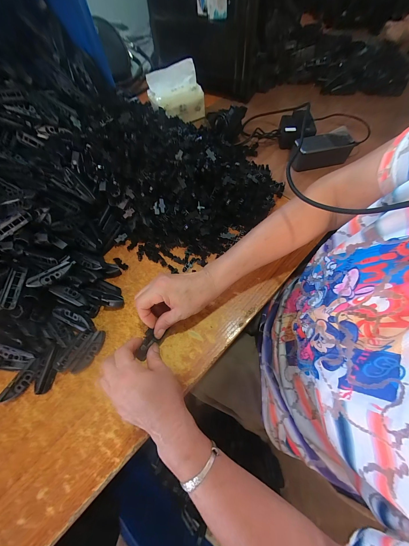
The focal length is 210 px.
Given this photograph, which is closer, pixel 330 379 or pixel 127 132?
pixel 330 379

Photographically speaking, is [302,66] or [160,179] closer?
[160,179]

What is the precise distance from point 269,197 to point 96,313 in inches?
16.79

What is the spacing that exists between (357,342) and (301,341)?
3.79 inches

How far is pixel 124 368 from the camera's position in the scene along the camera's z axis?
10.93 inches

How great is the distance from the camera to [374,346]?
0.683 ft

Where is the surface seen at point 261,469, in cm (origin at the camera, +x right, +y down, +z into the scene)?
(17.9, 61.9, 66.8)

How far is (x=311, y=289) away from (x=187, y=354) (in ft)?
0.720

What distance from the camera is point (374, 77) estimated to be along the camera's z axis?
69.2cm

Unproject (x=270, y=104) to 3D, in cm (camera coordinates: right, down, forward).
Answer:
(22.0, -56.3, 71.6)

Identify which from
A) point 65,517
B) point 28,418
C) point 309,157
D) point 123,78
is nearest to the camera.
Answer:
point 65,517

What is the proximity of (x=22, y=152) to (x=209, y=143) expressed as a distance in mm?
377

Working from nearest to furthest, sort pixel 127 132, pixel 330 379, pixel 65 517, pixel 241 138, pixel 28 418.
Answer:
pixel 330 379 → pixel 65 517 → pixel 28 418 → pixel 127 132 → pixel 241 138

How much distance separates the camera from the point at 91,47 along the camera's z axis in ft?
1.564

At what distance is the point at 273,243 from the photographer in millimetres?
318

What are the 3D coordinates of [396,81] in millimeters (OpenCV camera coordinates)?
(623, -621, 695)

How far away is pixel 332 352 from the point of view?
0.235 meters

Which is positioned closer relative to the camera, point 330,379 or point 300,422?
point 330,379

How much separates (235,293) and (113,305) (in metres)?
0.217

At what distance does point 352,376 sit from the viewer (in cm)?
20.6

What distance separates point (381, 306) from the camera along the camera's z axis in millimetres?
200

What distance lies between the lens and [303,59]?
0.728 meters

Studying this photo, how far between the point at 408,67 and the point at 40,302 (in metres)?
1.277
